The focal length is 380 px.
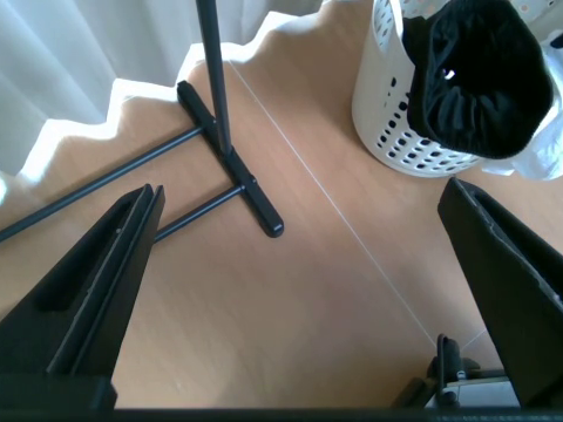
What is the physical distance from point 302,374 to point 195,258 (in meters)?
0.305

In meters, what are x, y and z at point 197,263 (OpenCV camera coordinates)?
(-0.168, 0.105, 0.770)

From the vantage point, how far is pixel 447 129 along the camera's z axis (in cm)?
52.6

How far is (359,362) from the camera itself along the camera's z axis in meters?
0.739

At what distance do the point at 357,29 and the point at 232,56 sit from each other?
327 mm

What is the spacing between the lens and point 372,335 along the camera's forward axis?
75.6 cm

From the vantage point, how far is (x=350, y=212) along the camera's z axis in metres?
0.829

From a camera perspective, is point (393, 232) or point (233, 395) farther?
point (393, 232)

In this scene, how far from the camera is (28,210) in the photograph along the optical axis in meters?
0.777

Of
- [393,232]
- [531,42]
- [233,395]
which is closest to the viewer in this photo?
[531,42]

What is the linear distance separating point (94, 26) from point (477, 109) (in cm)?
65.4

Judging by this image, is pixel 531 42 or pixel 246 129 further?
pixel 246 129

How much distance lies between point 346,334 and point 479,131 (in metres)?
0.440

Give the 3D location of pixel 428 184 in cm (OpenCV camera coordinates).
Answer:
(32.8, -5.9, 86.3)

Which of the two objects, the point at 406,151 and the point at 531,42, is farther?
the point at 406,151

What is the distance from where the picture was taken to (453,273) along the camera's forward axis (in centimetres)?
80.4

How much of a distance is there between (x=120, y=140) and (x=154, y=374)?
1.621 ft

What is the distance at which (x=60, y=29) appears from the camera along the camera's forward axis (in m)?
0.608

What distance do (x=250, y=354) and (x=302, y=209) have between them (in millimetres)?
310

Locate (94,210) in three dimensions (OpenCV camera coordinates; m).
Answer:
(-0.386, -0.001, 0.783)

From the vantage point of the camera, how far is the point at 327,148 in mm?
870

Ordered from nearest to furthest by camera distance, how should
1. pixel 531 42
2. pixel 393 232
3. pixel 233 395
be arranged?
1. pixel 531 42
2. pixel 233 395
3. pixel 393 232

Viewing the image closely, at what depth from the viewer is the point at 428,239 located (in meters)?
0.825
